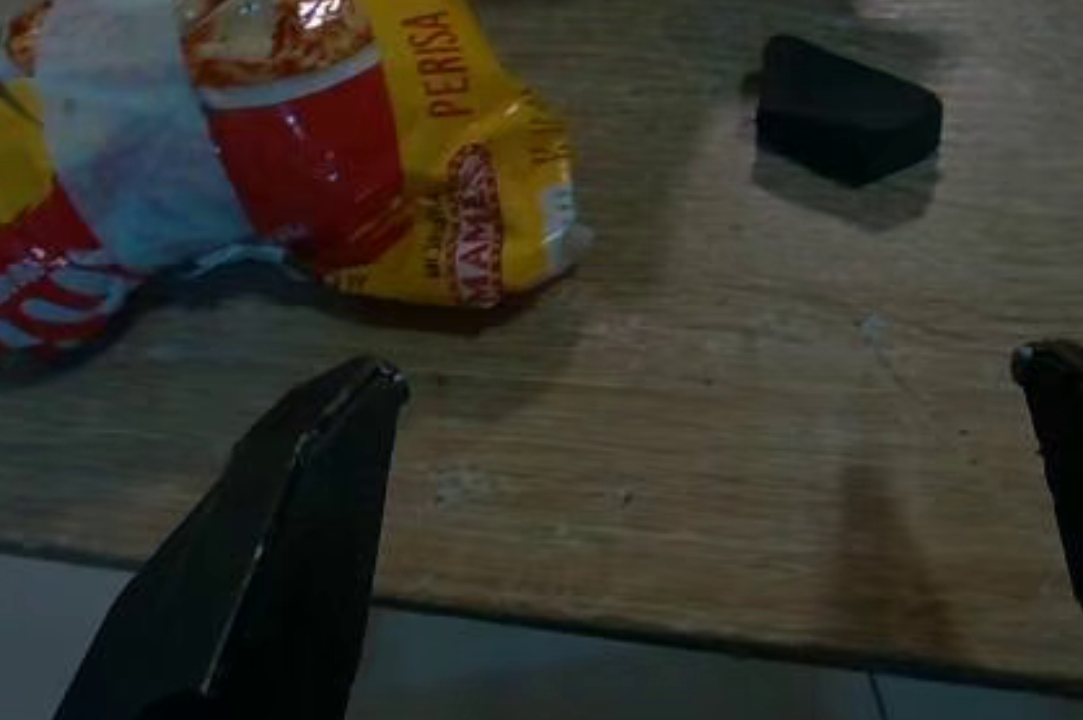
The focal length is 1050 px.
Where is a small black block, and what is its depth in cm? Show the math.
Location: (845, 107)
Edge pixels: (757, 86), (930, 154)
Size in the image = sqrt((930 - 757)^2 + (154 - 86)^2) = 186 px
Actual size ≈ 3.1 cm
Distance from the camera = focal length * actual size / size in the image = 1050 * 3.1 / 186 = 17.5 cm
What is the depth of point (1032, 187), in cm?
17.1
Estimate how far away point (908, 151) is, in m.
0.174
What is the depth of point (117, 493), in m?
0.162
